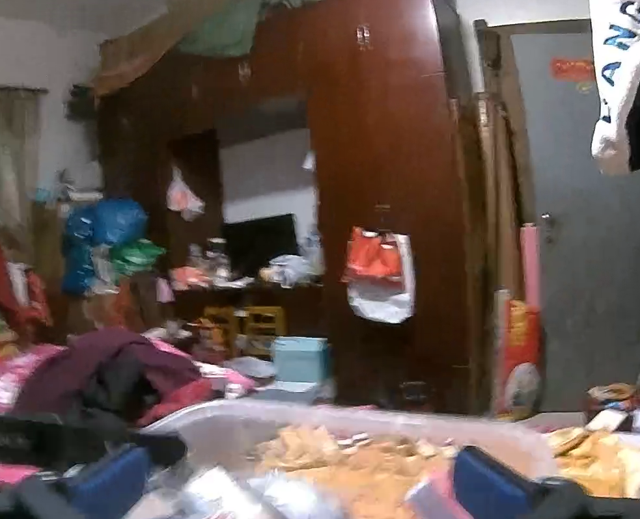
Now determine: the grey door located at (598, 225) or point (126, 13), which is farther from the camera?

point (126, 13)

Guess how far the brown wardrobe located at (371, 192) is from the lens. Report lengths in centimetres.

240.3

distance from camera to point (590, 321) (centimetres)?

215.7

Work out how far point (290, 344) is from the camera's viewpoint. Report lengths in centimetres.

255.7

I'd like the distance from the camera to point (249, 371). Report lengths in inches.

98.3

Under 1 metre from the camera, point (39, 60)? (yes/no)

no

